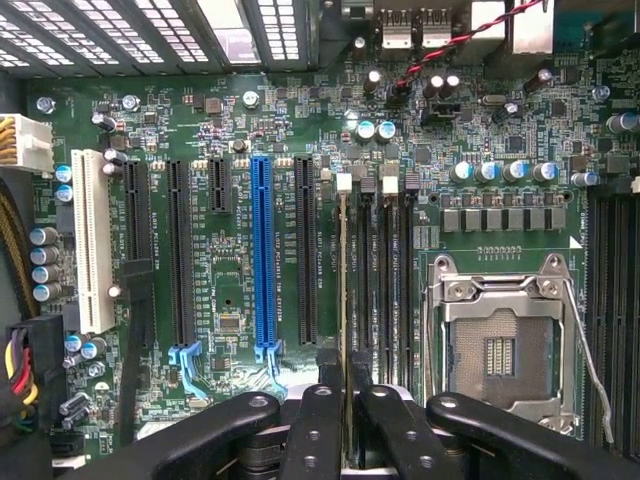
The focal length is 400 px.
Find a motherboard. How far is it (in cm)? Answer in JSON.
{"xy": [231, 131], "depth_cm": 19.3}
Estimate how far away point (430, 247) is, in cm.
19.5
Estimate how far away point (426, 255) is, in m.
0.20
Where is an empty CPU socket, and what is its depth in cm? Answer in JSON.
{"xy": [500, 341], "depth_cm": 19.6}
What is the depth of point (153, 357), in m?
0.20
